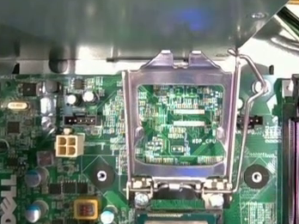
camera depth of the green motherboard located at column 22, row 162 = 16.8 cm
camera depth of point column 241, row 191 = 16.3 cm
camera depth of point column 203, row 62 = 13.8 cm
camera depth of point column 233, row 0 = 8.7 cm
camera depth of point column 200, row 73 = 13.9 cm
camera depth of point column 37, row 182 = 16.4 cm
distance camera to point column 104, row 24 = 11.1 cm
